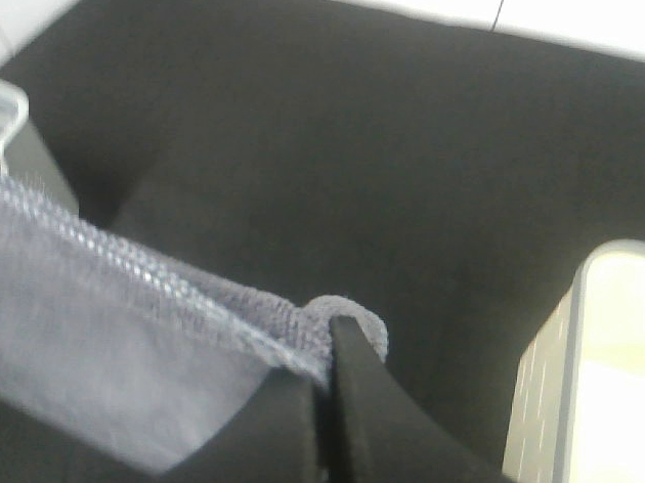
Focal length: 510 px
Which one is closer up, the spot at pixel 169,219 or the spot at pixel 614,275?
That would be the spot at pixel 614,275.
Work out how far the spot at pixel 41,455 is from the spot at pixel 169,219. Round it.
Estimated: 0.29 m.
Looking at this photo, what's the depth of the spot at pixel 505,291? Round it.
It's roughly 0.63 m from the lens.
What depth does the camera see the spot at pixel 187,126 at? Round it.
Estimated at 0.75 m.
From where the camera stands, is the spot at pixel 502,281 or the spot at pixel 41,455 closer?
The spot at pixel 41,455 is nearer.
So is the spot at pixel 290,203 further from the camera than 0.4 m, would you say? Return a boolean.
true
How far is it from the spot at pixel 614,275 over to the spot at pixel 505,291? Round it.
Roughly 0.21 m in a straight line.
